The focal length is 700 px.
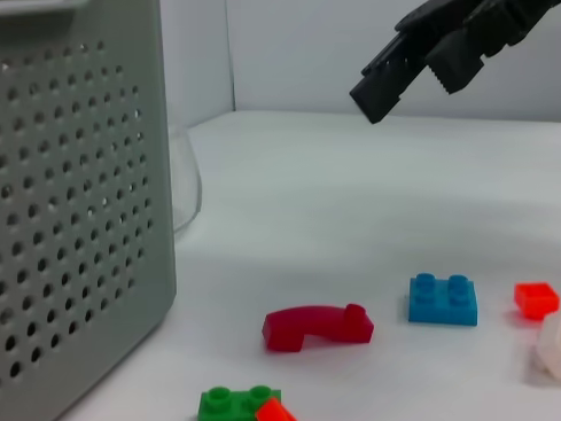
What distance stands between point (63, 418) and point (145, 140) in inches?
4.67

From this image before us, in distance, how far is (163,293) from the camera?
33.1 cm

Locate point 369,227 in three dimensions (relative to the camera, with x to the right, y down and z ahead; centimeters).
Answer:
(5.9, 1.1, 46.4)

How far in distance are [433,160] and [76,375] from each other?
41.9 centimetres

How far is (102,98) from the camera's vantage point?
27.1cm

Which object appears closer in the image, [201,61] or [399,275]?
[399,275]

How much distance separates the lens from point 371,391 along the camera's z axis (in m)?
0.289

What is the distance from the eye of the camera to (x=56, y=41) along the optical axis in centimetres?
24.3

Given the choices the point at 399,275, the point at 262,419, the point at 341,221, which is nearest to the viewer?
the point at 262,419

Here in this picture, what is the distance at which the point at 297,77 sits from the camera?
844mm

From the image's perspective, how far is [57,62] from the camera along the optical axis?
0.245 meters

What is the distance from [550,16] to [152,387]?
615 millimetres

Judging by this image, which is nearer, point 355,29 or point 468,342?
point 468,342

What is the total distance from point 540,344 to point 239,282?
163mm

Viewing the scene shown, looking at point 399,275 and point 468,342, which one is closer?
point 468,342

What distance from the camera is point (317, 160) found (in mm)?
633

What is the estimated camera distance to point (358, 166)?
60.7 cm

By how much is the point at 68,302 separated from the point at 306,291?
14.8 centimetres

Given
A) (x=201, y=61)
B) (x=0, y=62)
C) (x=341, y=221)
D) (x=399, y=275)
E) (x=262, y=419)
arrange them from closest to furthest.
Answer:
(x=0, y=62), (x=262, y=419), (x=399, y=275), (x=341, y=221), (x=201, y=61)

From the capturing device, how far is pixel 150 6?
29.6 centimetres

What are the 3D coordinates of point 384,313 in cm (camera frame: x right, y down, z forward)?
(5.2, 5.1, 35.1)

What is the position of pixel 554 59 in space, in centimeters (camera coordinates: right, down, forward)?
(28.6, -15.9, 74.7)

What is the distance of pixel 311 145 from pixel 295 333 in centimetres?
38.9
